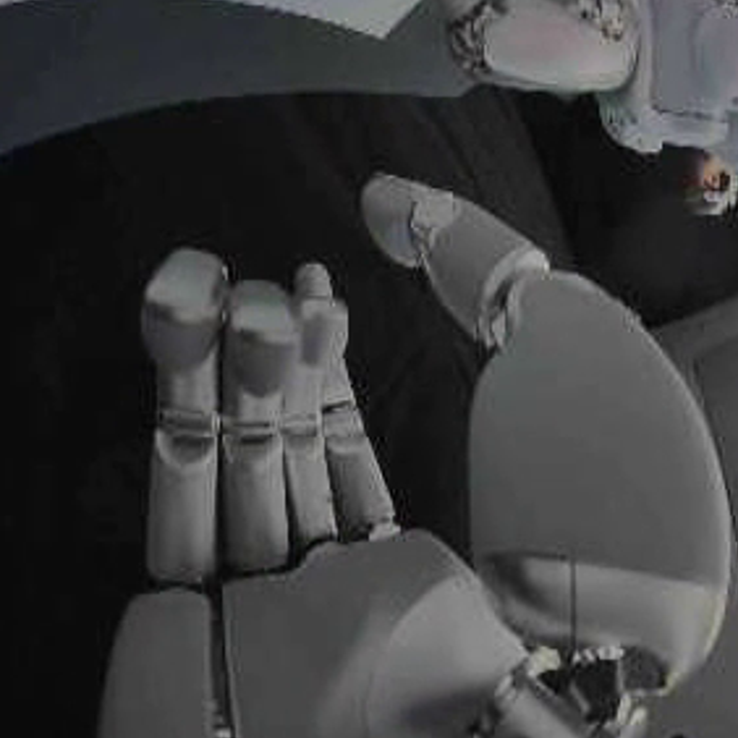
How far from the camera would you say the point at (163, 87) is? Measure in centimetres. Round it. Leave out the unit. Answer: 20
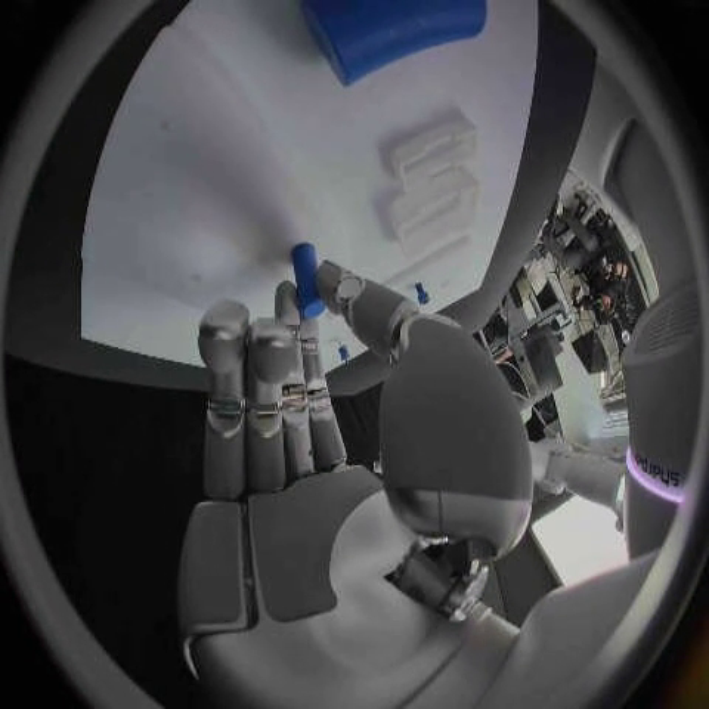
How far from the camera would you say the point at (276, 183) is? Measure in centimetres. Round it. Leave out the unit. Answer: 9
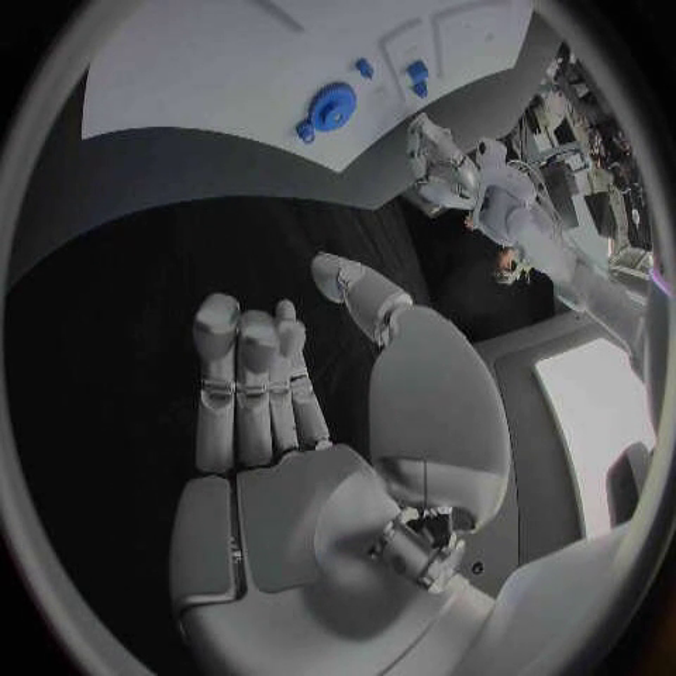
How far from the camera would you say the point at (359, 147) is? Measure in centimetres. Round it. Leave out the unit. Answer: 28
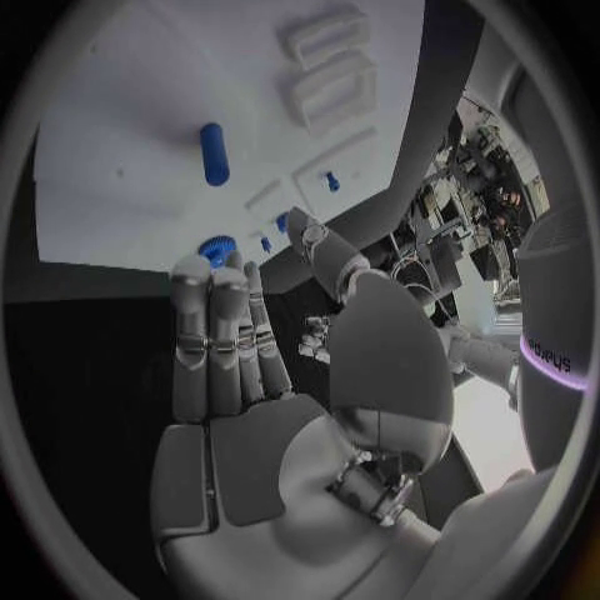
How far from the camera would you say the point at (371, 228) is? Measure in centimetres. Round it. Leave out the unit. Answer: 50
